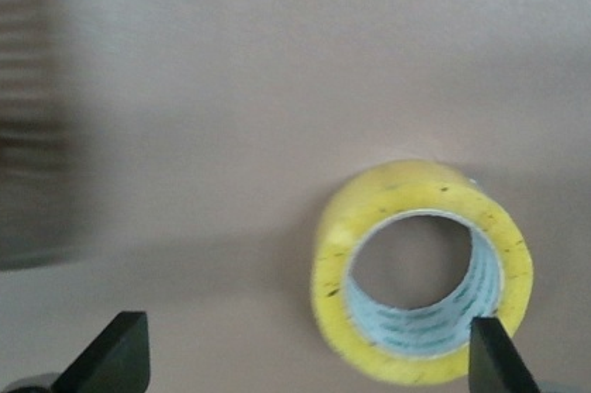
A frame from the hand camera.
the tape at (x=422, y=272) L-R distance from jaws:
Right 6 centimeters.
fingertip advance needed to reach the tape at (x=422, y=272):
16 centimeters.
